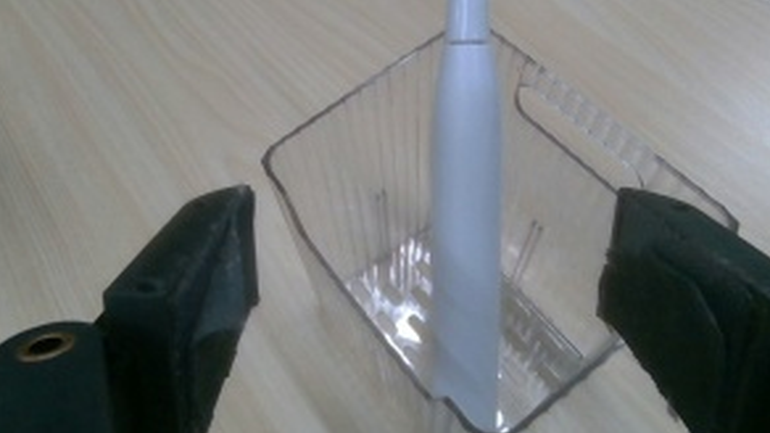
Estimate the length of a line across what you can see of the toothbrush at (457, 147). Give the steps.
Physical size ≈ 2.2 cm
Endpoints: (434, 147), (500, 148)
Size in pixels = √((500 − 434)² + (148 − 147)²) = 66 px
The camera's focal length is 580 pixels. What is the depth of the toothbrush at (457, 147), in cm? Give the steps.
Distance from the camera = focal length × physical size / size in pixels = 580 × 2.2 / 66 = 19.3 cm
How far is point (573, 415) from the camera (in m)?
0.233
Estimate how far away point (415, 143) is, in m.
0.231
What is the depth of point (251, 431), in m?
0.233
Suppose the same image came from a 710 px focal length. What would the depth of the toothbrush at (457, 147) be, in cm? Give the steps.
Distance from the camera = focal length × physical size / size in pixels = 710 × 2.2 / 66 = 23.7 cm
